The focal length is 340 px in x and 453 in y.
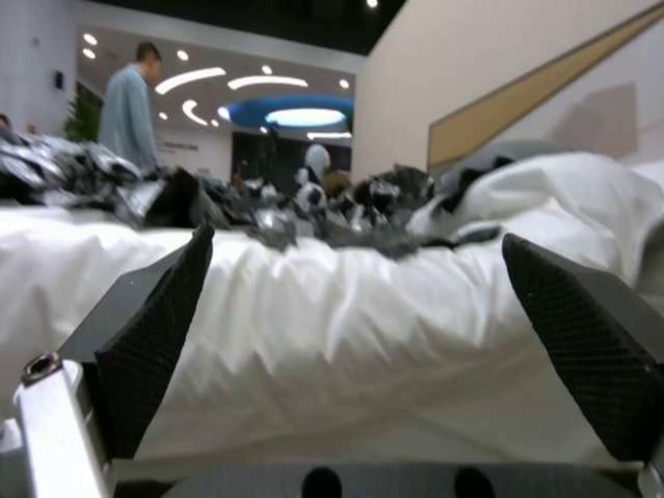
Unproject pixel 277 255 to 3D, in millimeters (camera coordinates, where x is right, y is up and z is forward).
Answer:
(-72, -6, 424)

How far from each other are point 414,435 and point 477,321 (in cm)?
12.8

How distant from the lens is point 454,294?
419mm

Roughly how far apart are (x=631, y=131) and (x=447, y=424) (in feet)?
3.093

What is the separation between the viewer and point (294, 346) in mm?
354

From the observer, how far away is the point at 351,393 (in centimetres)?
35.9

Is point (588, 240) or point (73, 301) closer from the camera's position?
point (73, 301)

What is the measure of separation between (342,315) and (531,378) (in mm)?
264

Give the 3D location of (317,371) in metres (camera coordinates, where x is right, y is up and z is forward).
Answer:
(-0.017, -0.094, 0.348)

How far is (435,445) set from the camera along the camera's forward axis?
0.421 m

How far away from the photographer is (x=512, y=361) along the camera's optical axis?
1.351 ft

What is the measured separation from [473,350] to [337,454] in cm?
18.1

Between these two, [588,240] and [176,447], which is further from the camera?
[588,240]

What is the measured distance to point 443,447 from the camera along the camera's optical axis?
0.423m

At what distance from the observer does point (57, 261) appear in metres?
0.372

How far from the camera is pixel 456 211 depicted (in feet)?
2.523

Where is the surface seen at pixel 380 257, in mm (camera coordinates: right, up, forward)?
(59, -8, 441)

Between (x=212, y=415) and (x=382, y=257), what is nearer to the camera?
(x=212, y=415)

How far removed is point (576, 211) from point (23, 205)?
2.775ft

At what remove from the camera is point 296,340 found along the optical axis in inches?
14.05

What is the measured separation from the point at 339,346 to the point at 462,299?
167 millimetres
